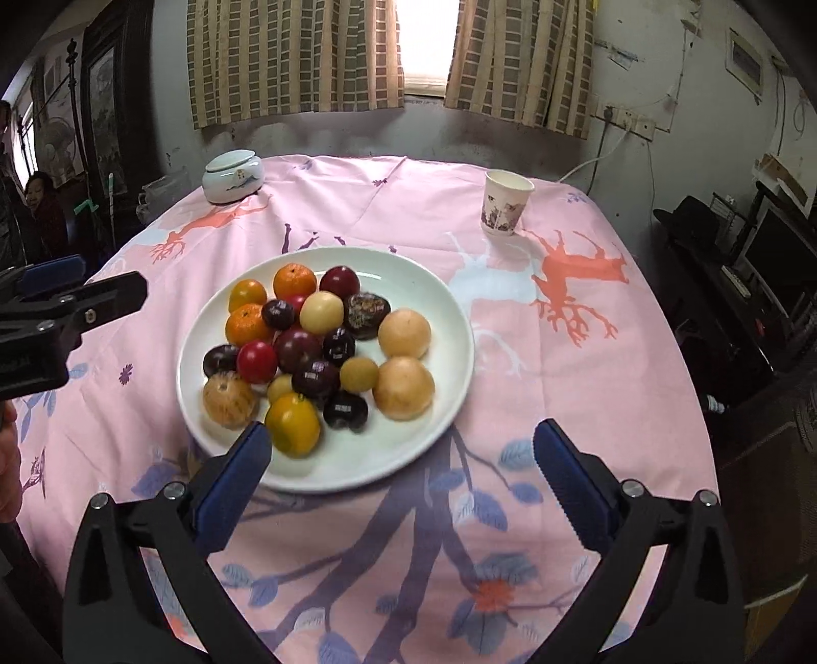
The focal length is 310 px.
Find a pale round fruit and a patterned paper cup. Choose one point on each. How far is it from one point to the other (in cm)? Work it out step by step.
Pale round fruit: pixel (404, 390), depth ~ 21.3 cm
Patterned paper cup: pixel (509, 190), depth ~ 36.5 cm
Difference across the image ~ 26.5 cm
Depth difference = 36.5 - 21.3 = 15.2 cm
Straight-line distance = sqrt(difference across the image**2 + depth difference**2) = sqrt(26.5**2 + 15.2**2) = 30.5 cm
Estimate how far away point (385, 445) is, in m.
0.211
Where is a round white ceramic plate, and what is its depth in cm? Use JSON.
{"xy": [347, 459], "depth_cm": 20.3}
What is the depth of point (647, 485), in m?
0.176
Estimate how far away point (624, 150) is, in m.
0.780
